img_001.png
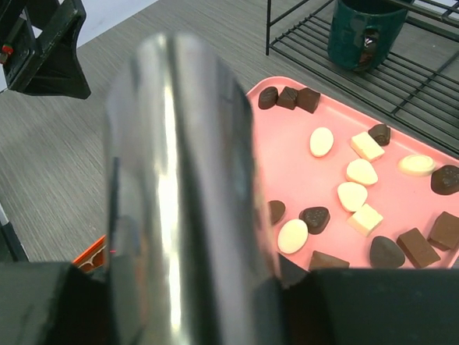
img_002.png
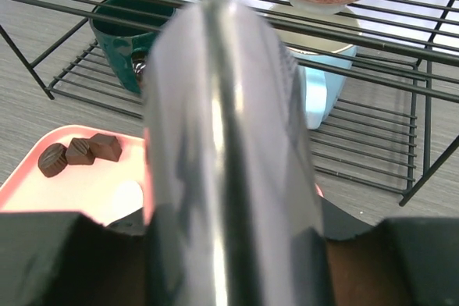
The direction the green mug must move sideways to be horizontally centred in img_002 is right.
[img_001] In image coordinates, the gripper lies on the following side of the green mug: left.
